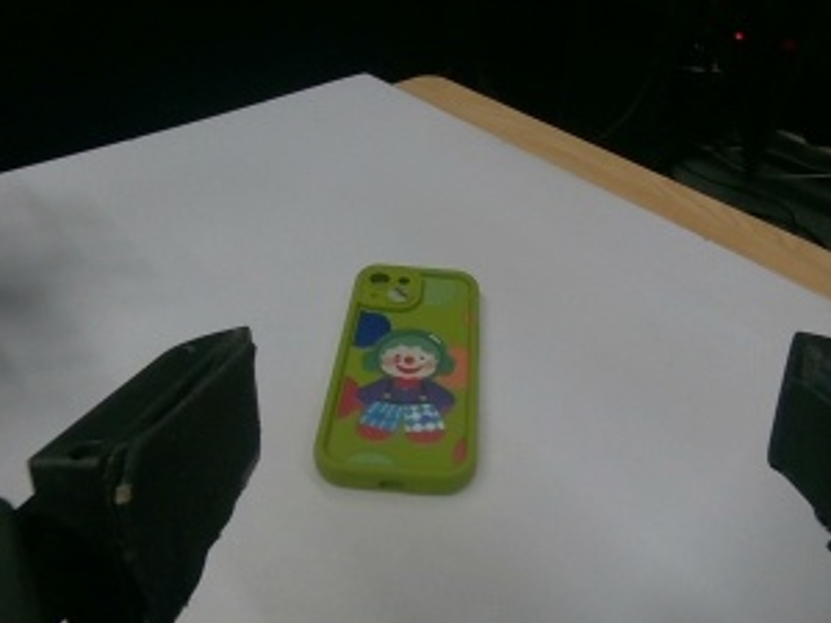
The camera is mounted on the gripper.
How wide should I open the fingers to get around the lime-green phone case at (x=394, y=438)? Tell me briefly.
roughly 2.8in
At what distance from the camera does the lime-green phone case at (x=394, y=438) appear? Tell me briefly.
The lime-green phone case at (x=394, y=438) sits about 11.1in away.
